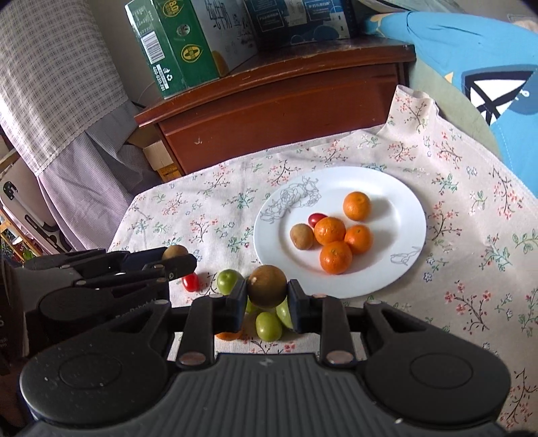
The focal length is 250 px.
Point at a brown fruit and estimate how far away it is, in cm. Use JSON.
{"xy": [301, 234], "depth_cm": 26.6}
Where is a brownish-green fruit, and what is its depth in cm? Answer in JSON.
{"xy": [268, 282], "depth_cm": 13.3}
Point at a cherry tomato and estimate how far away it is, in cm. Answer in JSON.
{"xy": [191, 282], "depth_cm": 28.6}
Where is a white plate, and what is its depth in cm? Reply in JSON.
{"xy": [396, 220], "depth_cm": 26.4}
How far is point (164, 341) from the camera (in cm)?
7.3
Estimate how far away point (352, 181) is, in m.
0.327
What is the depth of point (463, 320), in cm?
16.4
